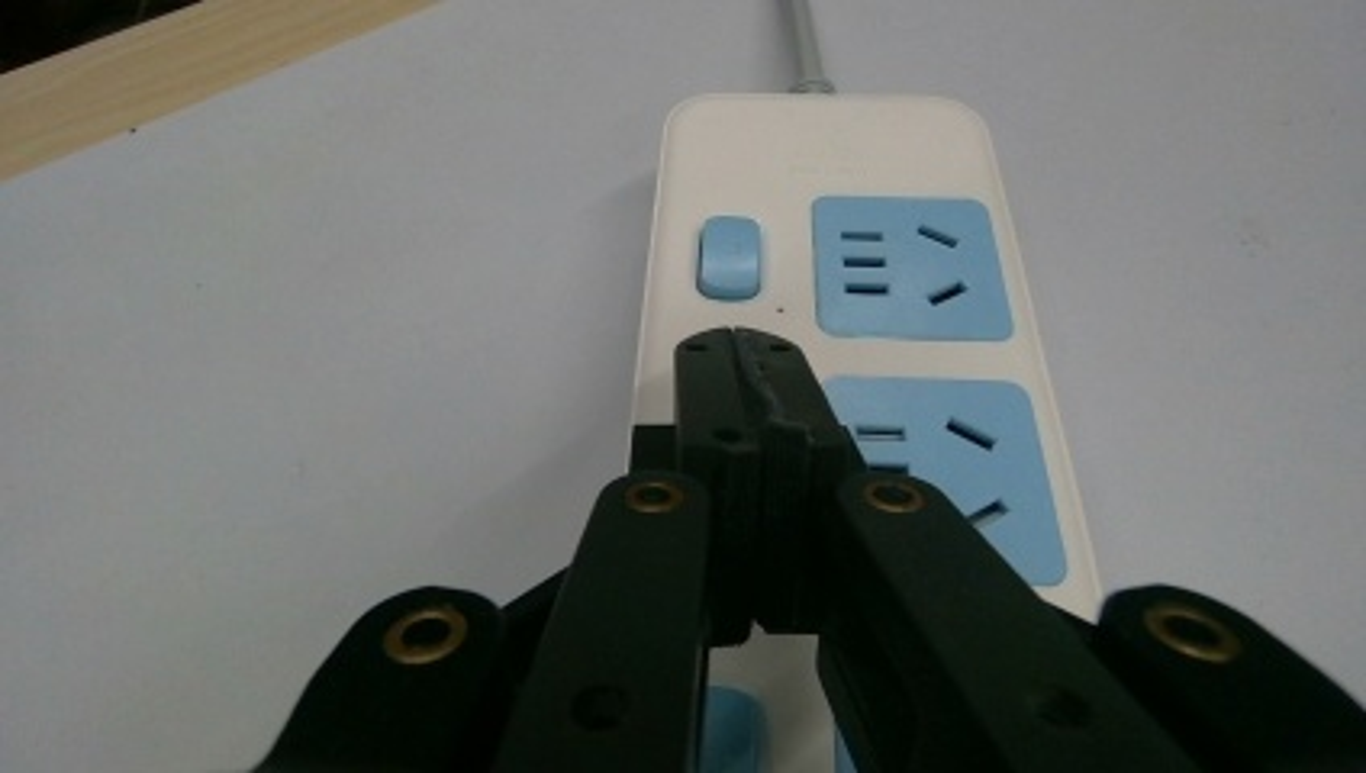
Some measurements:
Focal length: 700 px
Q: Tell me the x, y and z of the power strip as seen from the camera, in millimetres, with x right, y down, z forward.
A: (45, -47, 145)
Q: Express the location of the blue switch relative to the camera as a 3D vector in millimetres, with the axes being x right, y down, z forward.
A: (8, -24, 130)
